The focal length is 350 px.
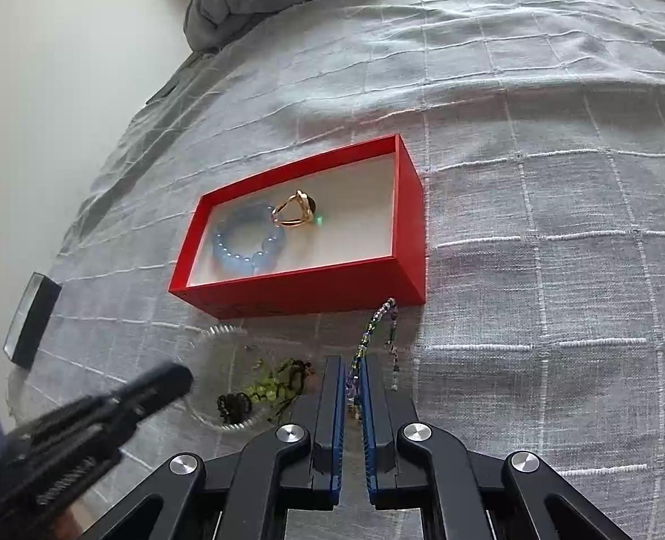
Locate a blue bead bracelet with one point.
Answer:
(245,247)

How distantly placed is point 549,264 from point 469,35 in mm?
305

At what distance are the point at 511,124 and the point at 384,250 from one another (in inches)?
6.35

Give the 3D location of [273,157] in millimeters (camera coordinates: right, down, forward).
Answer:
(-65, -122, 360)

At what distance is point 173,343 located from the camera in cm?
29.7

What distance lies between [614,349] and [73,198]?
63.55 inches

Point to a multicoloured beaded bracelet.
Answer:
(378, 326)

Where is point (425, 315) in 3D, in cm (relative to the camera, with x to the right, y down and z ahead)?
(5.6, 2.7, 20.1)

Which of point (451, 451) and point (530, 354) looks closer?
point (451, 451)

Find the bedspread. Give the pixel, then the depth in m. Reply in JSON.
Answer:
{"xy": [606, 219], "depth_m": 0.168}

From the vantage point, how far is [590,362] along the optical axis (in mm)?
142

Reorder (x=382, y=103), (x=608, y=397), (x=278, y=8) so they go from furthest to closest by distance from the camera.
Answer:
(x=278, y=8) → (x=382, y=103) → (x=608, y=397)

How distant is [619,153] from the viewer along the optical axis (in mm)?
179

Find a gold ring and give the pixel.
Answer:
(293, 210)

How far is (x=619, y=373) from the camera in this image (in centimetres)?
13.1

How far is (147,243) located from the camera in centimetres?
41.1

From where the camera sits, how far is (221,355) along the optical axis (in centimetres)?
26.3

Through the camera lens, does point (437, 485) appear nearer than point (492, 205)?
Yes

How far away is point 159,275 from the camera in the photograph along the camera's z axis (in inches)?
14.24

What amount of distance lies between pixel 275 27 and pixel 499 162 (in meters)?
0.65

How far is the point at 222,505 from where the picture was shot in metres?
0.06
